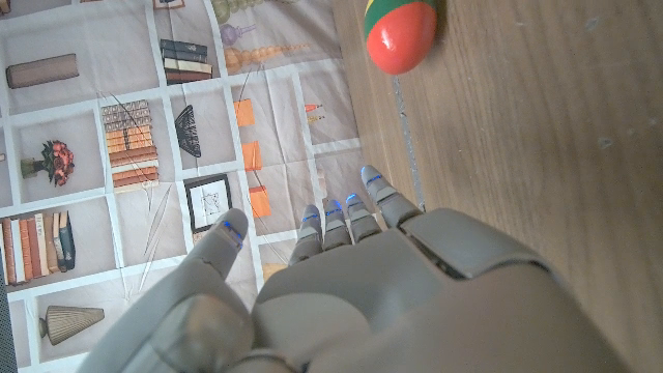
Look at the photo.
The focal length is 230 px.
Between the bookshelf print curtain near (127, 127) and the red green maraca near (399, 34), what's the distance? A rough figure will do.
Going straight from the bookshelf print curtain near (127, 127) to the red green maraca near (399, 34) covers 601 millimeters.
